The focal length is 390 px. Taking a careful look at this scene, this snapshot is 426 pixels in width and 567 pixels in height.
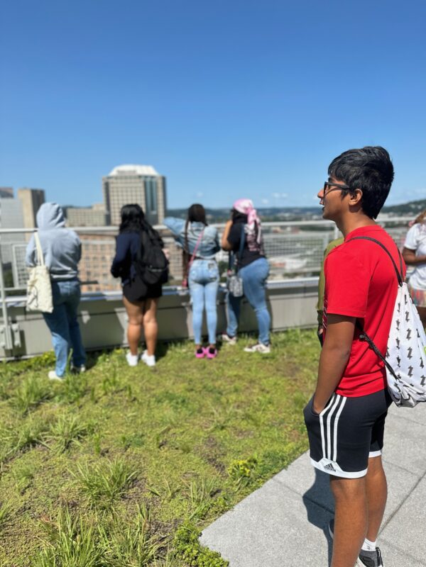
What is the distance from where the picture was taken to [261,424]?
3.35 meters

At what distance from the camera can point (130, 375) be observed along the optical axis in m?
4.38

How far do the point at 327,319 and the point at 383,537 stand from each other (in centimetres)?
149

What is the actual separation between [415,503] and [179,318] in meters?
3.51

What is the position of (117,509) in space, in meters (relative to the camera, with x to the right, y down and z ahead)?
(-0.59, 1.39, 2.40)

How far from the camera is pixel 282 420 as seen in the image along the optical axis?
344 centimetres

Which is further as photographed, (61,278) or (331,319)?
(61,278)

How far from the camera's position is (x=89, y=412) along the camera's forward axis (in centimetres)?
355

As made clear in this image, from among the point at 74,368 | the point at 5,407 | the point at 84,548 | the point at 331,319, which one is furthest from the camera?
the point at 74,368

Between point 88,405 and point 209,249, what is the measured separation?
85.1 inches

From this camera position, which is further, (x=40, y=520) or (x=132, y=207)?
(x=132, y=207)

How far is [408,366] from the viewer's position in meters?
1.52

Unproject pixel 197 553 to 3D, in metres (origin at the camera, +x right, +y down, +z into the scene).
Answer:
(-0.08, 1.41, 2.03)

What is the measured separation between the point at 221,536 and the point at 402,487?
124cm

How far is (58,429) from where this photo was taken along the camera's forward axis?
315cm

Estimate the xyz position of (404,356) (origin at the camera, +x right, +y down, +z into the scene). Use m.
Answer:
(0.75, 0.29, 1.52)

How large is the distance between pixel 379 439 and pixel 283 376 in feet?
8.48

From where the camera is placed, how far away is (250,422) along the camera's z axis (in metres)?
3.39

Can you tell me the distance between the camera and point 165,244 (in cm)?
501

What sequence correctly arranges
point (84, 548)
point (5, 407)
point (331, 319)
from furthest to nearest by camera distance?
1. point (5, 407)
2. point (84, 548)
3. point (331, 319)

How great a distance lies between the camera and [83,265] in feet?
15.9

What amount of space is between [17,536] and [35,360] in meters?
2.62
